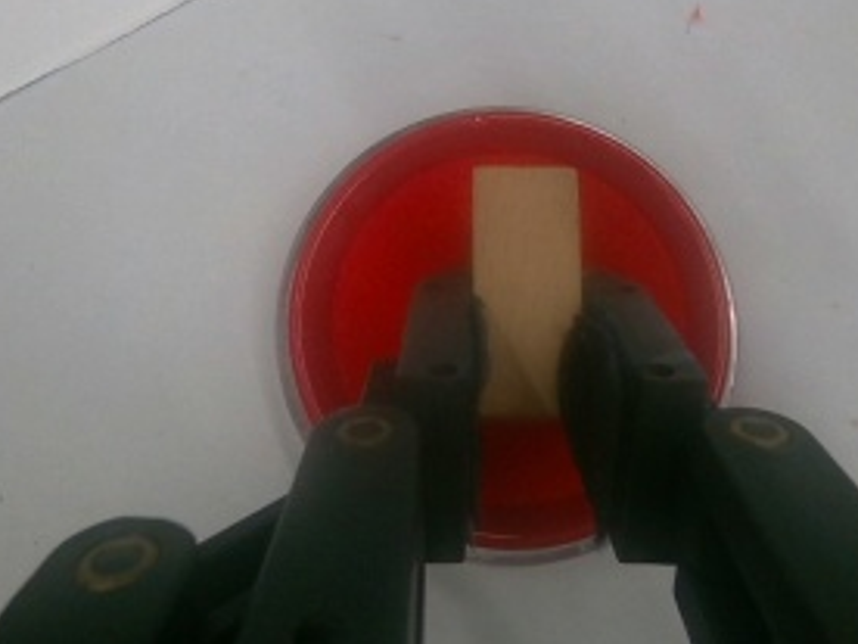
Q1. Any idea how wide the small tan wooden block located at <526, 269> is?
A1. 1.4 centimeters

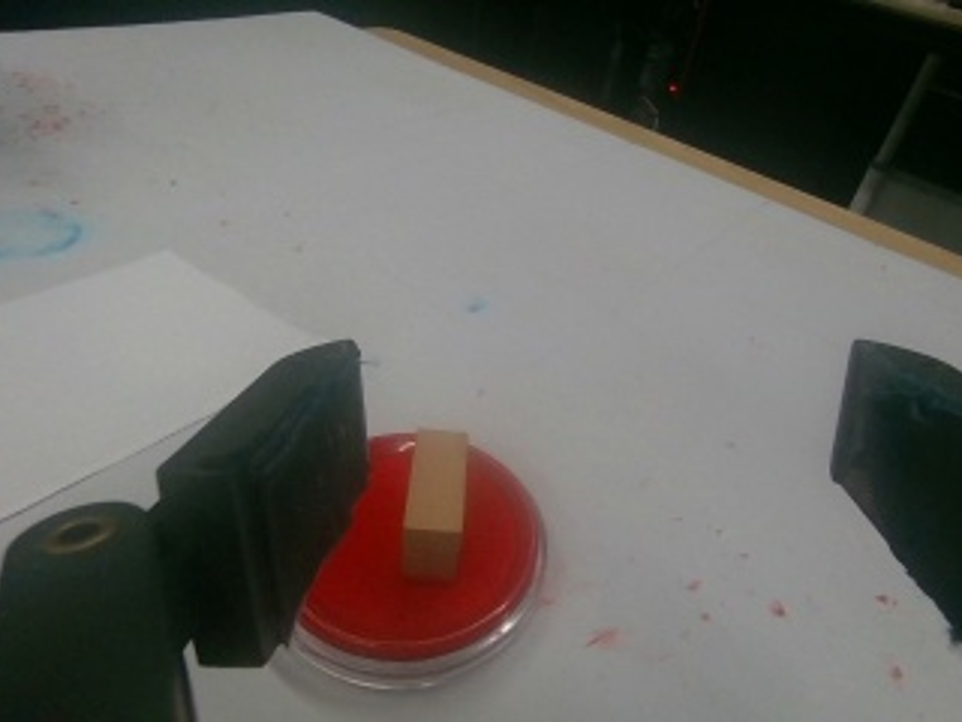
Q2. Any idea how wide the small wooden block located at <434, 503> is?
A2. 1.5 centimeters

